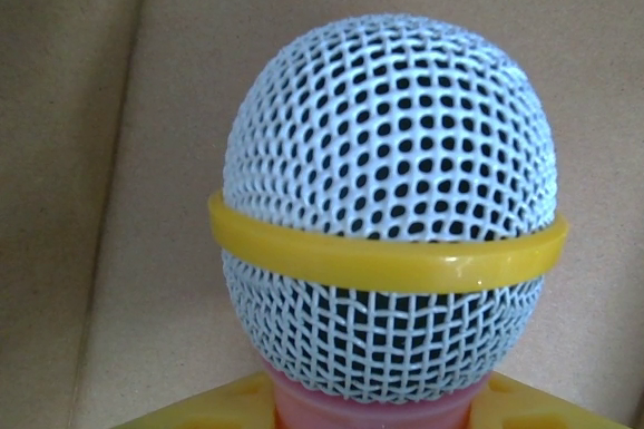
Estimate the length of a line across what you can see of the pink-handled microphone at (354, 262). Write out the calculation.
Actual size ≈ 4.5 cm
Endpoints: (227, 282), (565, 230)
Size in pixels = √((565 − 227)² + (282 − 230)²) = 342 px
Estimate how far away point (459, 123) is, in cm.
4.9
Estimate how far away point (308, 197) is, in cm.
4.8
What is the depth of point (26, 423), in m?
0.12
